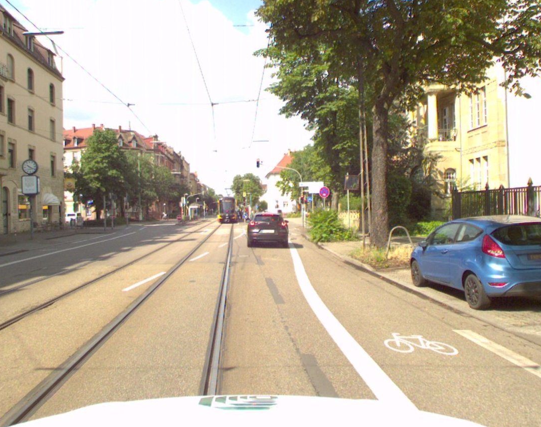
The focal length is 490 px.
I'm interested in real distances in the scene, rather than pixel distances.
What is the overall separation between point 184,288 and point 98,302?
1.96m

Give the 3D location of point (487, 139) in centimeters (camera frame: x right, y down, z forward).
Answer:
(1234, -424, 2924)

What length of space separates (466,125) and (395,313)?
26.9 metres

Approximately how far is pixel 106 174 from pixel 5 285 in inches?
2215

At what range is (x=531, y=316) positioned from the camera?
7.49 meters

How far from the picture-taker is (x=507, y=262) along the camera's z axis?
7711 mm

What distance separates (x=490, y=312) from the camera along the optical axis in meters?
7.91

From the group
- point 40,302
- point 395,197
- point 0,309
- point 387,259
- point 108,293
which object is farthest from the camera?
point 395,197

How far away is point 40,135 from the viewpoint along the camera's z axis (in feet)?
139

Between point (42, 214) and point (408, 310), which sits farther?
point (42, 214)

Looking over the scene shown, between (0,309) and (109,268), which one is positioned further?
(109,268)

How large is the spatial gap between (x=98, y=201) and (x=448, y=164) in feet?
171

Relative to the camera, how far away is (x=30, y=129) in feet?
134

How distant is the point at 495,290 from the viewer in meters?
7.75

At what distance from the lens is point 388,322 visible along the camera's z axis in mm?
7040

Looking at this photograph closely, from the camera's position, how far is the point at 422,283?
34.4ft

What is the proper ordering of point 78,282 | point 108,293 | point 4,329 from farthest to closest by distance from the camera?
point 78,282, point 108,293, point 4,329

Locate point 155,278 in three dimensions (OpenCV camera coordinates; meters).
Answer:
(-2.76, 1.52, 11.31)

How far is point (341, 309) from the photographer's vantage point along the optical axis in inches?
307

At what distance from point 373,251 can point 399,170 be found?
17.3m

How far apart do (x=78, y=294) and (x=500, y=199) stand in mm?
13805

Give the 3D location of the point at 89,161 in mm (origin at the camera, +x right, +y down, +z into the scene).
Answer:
(-25338, -7055, 65477)
